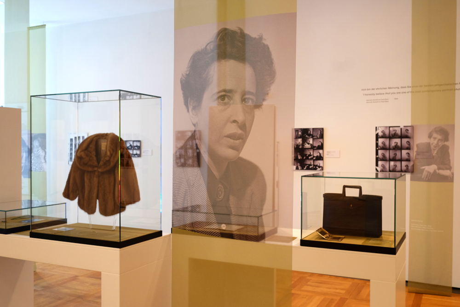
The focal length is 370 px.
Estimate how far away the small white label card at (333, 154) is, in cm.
500.4
